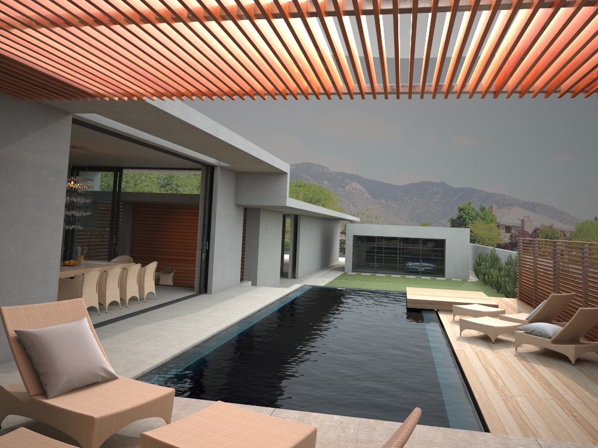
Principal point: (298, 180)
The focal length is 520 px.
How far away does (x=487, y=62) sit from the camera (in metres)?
3.84

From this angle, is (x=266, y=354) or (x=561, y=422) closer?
(x=561, y=422)

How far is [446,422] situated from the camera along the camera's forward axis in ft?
16.2

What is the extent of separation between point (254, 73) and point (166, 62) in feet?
2.41

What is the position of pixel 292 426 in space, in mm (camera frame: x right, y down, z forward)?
(-41, 1501, 3153)

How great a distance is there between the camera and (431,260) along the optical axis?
28.7m

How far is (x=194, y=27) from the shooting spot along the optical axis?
3443 mm

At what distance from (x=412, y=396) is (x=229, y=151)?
6.33m

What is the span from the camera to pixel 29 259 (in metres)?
6.60

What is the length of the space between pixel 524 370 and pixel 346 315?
4.34m

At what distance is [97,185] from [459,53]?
13134mm

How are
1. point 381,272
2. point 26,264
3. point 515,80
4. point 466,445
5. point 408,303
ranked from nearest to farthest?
1. point 466,445
2. point 515,80
3. point 26,264
4. point 408,303
5. point 381,272

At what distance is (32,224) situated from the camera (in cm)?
665

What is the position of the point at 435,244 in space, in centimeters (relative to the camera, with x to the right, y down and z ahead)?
(762, 353, 2872)

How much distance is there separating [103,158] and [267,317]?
19.7 feet

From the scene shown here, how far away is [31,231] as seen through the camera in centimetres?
663

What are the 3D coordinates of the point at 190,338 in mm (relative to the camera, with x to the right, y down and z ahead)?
(-1693, 2448, 8021)

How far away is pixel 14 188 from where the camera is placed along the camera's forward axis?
632 cm

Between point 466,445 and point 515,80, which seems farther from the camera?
point 515,80

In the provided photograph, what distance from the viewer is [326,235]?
3261 cm

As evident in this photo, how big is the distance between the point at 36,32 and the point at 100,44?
0.44 m

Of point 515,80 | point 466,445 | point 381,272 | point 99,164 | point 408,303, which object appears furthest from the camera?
point 381,272

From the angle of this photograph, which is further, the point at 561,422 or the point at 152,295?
the point at 152,295
